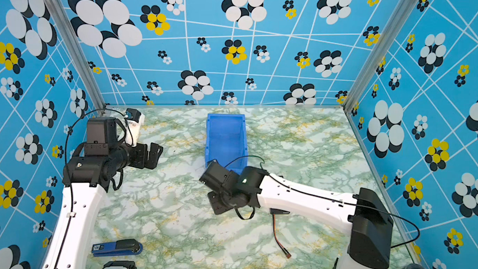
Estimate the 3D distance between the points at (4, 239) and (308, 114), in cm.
118.3
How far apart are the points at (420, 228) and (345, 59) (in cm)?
66.4
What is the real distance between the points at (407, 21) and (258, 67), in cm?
53.0
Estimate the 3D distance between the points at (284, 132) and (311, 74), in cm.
27.8
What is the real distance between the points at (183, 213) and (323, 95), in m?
0.839
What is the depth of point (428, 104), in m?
0.802
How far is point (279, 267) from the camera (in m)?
0.790
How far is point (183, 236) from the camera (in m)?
0.853
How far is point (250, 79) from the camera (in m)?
1.159
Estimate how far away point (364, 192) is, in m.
0.468
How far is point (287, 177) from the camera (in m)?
0.992
